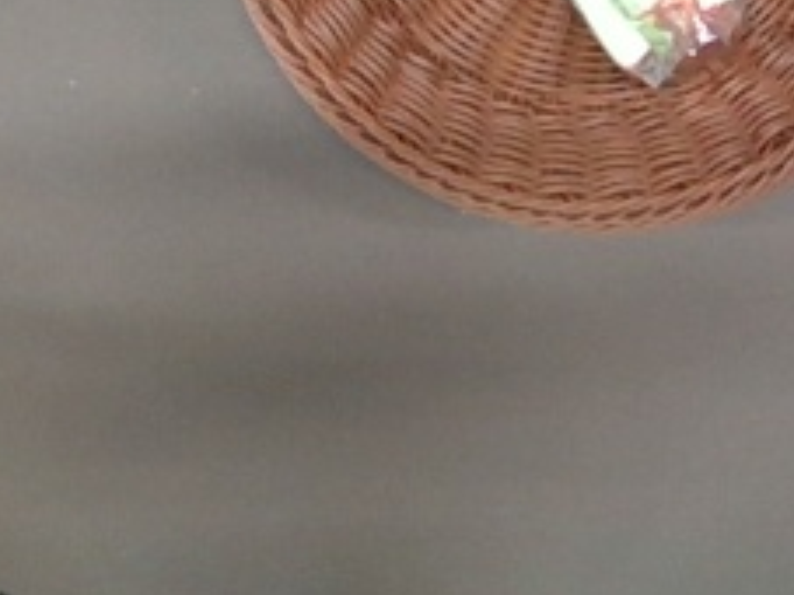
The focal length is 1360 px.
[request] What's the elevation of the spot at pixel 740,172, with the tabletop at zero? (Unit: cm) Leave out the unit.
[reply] 5.4
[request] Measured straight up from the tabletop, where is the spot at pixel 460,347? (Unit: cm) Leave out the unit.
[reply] 0.0
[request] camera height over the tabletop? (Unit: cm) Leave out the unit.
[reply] 57.6
